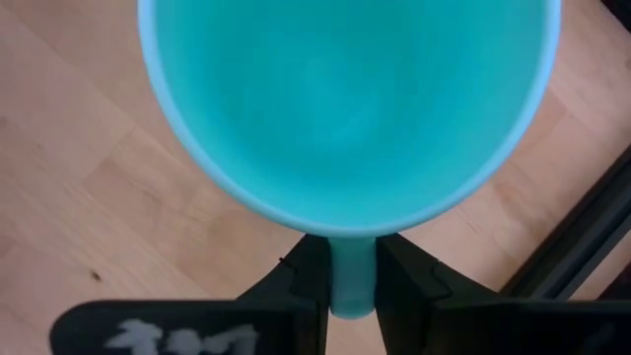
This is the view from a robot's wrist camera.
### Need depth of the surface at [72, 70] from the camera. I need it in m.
about 0.180 meters

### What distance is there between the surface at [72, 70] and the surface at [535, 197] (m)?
about 0.294 meters

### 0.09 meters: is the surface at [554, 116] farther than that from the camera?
yes

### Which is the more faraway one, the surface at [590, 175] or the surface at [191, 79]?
the surface at [590, 175]

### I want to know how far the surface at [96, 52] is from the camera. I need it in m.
about 0.181 meters

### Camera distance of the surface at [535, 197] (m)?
about 0.207 meters

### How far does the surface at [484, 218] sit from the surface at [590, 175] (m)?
about 0.079 meters

